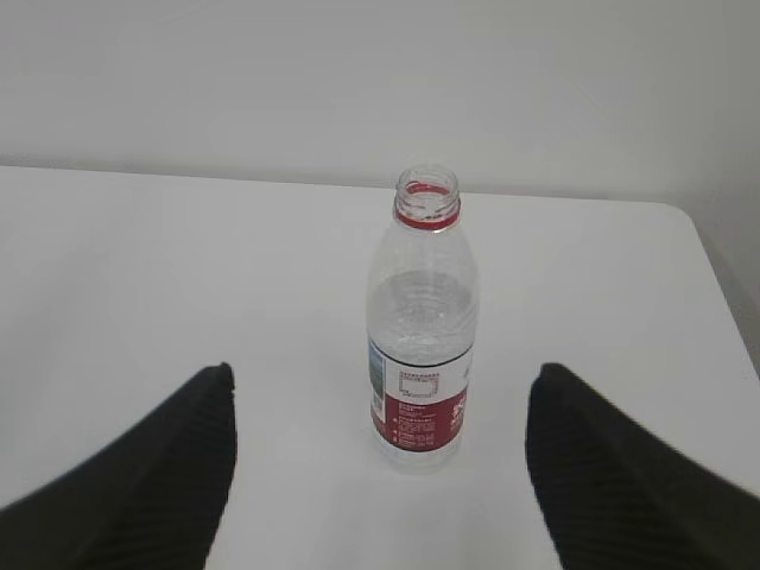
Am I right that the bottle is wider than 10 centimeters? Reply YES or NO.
NO
